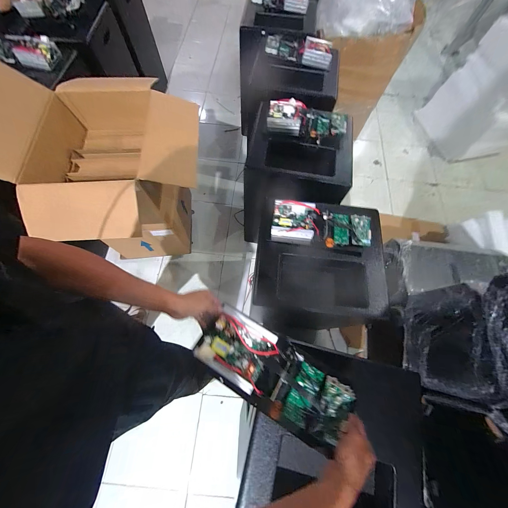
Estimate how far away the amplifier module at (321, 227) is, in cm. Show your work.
Opposite edges: (272, 219), (371, 232)
Physical size ≈ 33.6 cm
Size in pixels = sqrt((371 - 272)^2 + (232 - 219)^2) = 100 px
Focal length ≈ 220 px
Distance from the camera = focal length * physical size / size in pixels = 220 * 33.6 / 100 = 73.9 cm
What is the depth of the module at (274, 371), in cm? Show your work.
Opposite edges: (203, 328), (341, 428)
Physical size ≈ 34.7 cm
Size in pixels = sqrt((341 - 203)^2 + (428 - 328)^2) = 170 px
Distance from the camera = focal length * physical size / size in pixels = 220 * 34.7 / 170 = 44.9 cm
